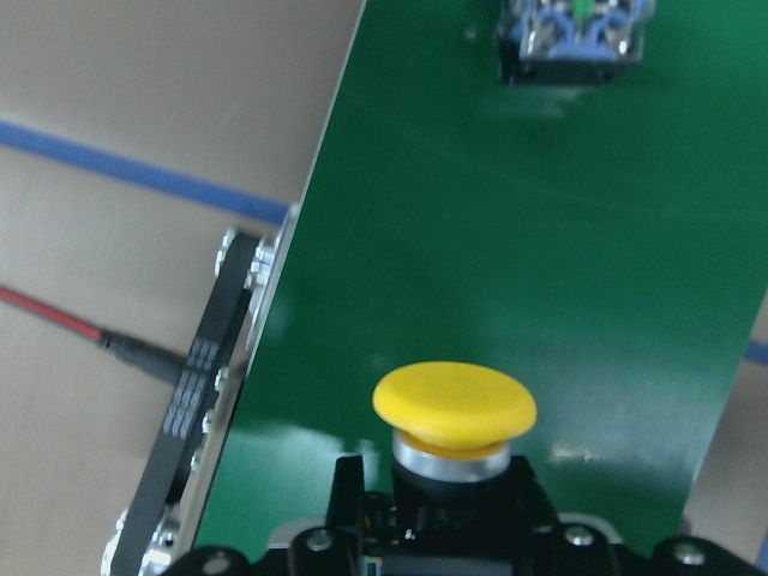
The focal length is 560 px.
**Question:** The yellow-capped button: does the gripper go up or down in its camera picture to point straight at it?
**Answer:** up

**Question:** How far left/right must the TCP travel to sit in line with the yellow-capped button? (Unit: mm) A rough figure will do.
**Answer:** 2 mm to the right

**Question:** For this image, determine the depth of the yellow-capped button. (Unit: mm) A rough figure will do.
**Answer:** 114 mm

